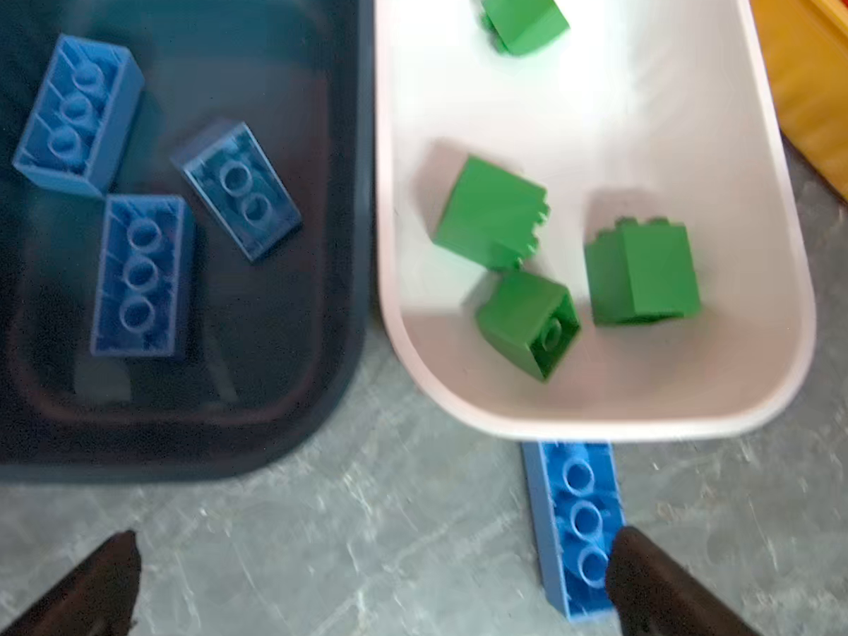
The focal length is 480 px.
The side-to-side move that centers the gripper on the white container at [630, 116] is 145 millimeters to the right.
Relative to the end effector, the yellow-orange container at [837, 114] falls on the right.
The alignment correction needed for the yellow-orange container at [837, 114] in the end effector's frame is 235 millimeters to the right and 53 millimeters up.
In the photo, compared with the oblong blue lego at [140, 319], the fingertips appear lower.
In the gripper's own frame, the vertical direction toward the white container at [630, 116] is up.
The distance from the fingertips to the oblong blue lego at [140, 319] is 150 millimeters.
